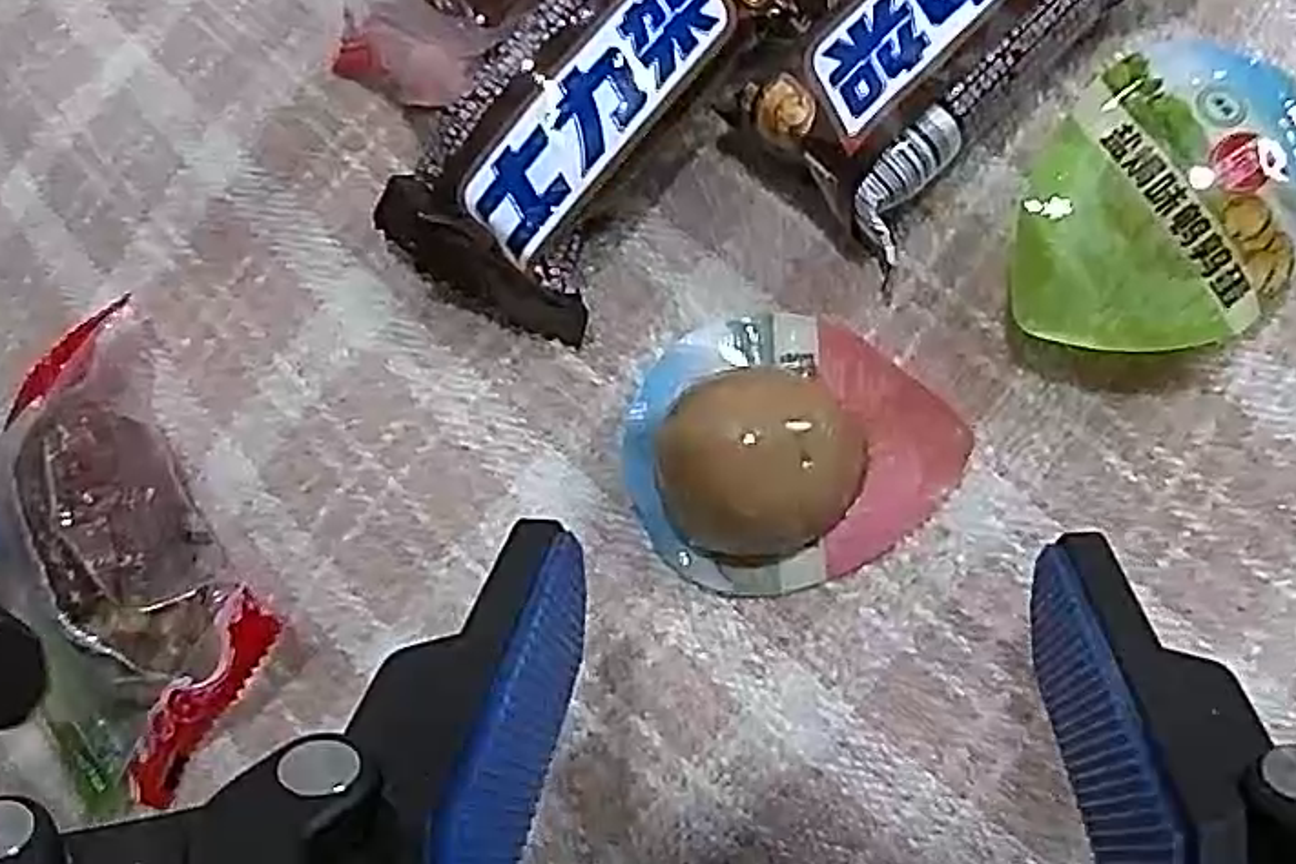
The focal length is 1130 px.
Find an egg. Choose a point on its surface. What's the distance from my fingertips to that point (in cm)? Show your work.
Where the fingertips would meet: pixel (805, 579), depth ~ 12.9 cm
Egg: pixel (764, 463), depth ~ 14.8 cm
Forward = object depth - fingertip depth = 14.8 - 12.9 = 1.9 cm
Right of the fingertips ~ -0.5 cm
Down from the fingertips ~ -1.1 cm
Total distance = sqrt(forward**2 + right**2 + down**2) = sqrt(1.9**2 + (-0.5)**2 + (-1.1)**2) = 2.3 cm
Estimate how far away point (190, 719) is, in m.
0.158
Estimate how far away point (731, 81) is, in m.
0.173
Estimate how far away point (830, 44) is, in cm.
16.2
